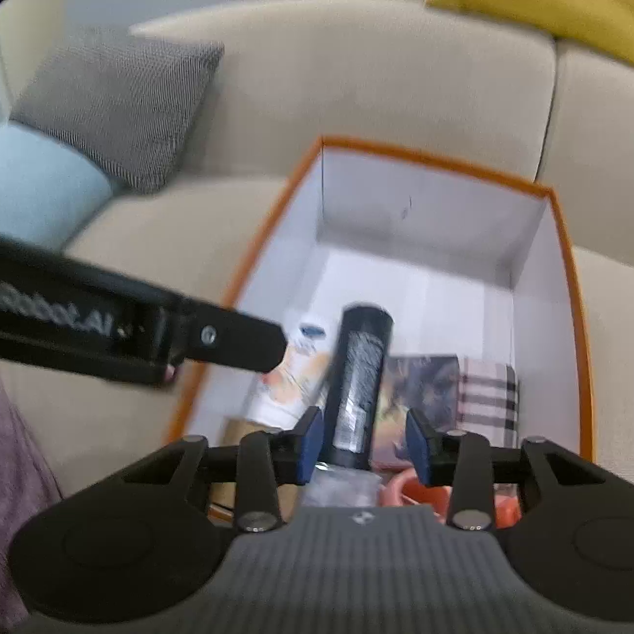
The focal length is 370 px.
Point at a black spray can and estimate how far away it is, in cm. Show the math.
Location: (362, 371)
Opposite edges: (328, 382), (380, 389)
Size in the image = sqrt((380 - 328)^2 + (389 - 382)^2) = 52 px
Real size ≈ 3.9 cm
Depth = focal length * real size / size in the image = 370 * 3.9 / 52 = 27.8 cm
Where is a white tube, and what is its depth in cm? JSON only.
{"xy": [294, 376], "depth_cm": 28.5}
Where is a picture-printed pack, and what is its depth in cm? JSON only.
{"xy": [425, 390], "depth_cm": 26.2}
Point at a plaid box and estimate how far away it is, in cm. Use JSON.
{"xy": [489, 395], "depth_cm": 27.8}
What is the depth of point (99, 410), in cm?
25.6
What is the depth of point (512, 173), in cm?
42.9
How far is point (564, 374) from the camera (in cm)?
20.7
